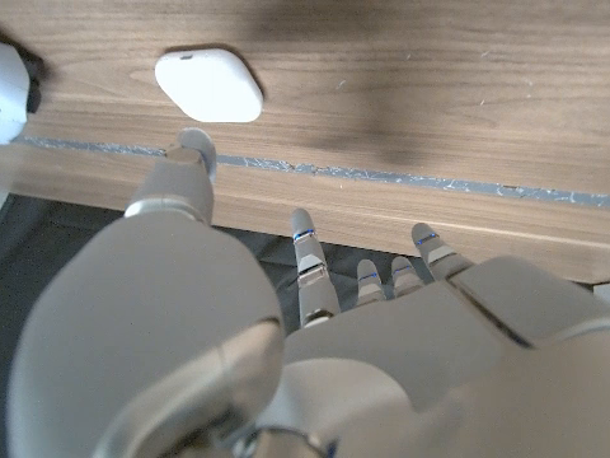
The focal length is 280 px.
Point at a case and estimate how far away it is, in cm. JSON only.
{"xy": [207, 87], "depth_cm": 16.8}
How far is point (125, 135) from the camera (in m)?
0.28
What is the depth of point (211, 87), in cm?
16.8
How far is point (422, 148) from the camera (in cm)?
21.0
